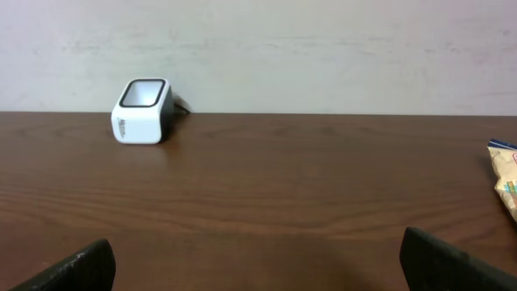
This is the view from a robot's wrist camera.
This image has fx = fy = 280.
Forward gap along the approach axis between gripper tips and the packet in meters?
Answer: Still 0.271 metres.
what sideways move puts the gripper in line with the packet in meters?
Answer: My estimate is 0.347 metres to the right.
